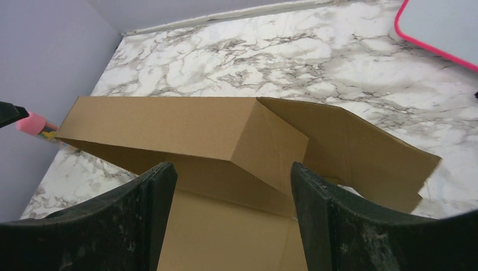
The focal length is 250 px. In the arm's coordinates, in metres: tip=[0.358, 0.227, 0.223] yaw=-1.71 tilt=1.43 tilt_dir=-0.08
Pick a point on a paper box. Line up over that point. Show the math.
Paper box: pixel (233, 140)
Going straight down, the gripper lands at: (299, 228)
Error right in the image ≈ -0.006 m
Error up in the image ≈ 0.028 m
Image right, in the arm's axes = (cos(yaw), sin(yaw)) = (cos(-1.71), sin(-1.71)) = (-0.139, -0.990)
Image up, in the arm's axes = (-sin(yaw), cos(yaw)) = (0.990, -0.139)
Move = error right · image right + error up · image up = -0.006 · (-0.139, -0.990) + 0.028 · (0.990, -0.139) = (0.029, 0.002) m
Target = tip + move = (0.358, 0.227) + (0.029, 0.002) = (0.387, 0.229) m
Length of the move = √(0.029² + 0.002²) = 0.029 m
Lined up to begin with (within 0.02 m)? 0.029 ≥ 0.02, so no
